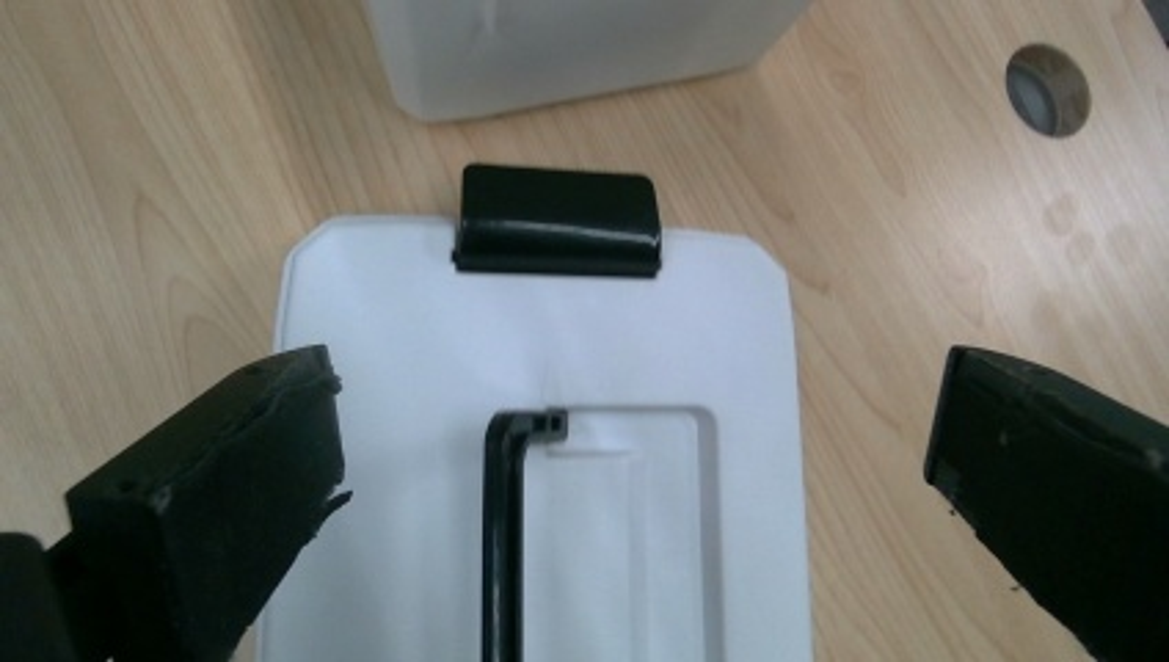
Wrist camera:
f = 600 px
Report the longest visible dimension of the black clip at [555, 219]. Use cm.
Somewhere around 6.7 cm.

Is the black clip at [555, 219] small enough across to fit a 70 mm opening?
Yes.

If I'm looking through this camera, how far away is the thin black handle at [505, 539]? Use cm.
Its depth is about 18.3 cm.

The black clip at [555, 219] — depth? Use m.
0.198 m or so.

